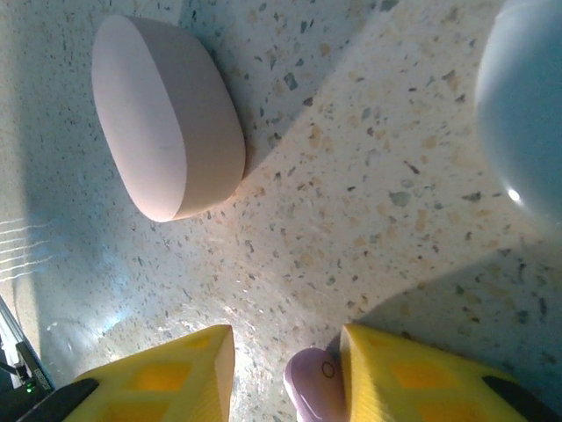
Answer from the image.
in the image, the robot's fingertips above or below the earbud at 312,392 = above
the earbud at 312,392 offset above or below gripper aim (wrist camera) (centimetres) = down: 1.1
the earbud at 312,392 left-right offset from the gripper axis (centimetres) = right: 0.7
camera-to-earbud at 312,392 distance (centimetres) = 9.2
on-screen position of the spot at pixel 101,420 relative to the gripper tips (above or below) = below
